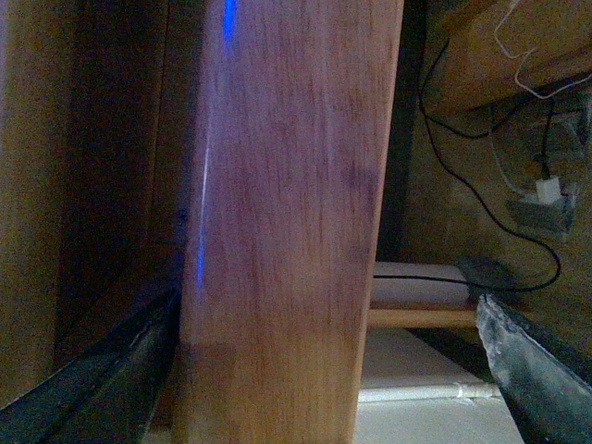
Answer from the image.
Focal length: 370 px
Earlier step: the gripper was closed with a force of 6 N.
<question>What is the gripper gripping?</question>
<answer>Nothing</answer>
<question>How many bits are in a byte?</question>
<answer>Eight</answer>
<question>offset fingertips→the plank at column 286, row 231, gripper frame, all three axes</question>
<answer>The fingertips need to go 0.011 m left, 0.028 m up and 0.007 m back.</answer>
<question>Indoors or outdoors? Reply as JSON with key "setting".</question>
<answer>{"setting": "indoors"}</answer>
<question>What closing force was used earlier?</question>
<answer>6 N</answer>
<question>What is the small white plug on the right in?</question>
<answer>A wall socket</answer>
